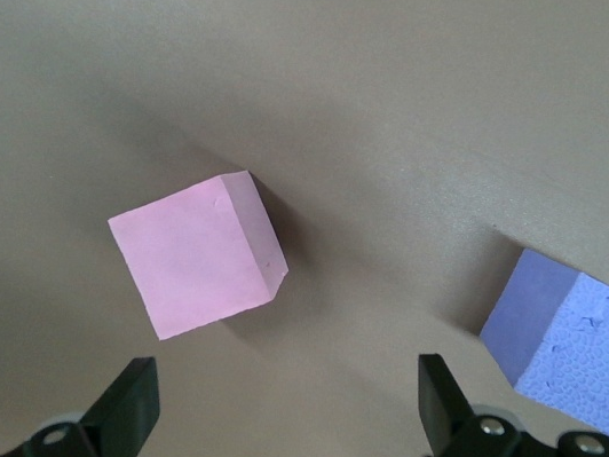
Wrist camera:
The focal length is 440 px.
1. If your gaze crosses the photo side to side and lands on the purple block located at column 576, row 344 later than the pink block located at column 199, row 249, which edge is it heading toward, right or left?
right
2. If a finger tracing straight across the picture must touch the pink block located at column 199, row 249 before the purple block located at column 576, row 344, does it start from the left or right?
left
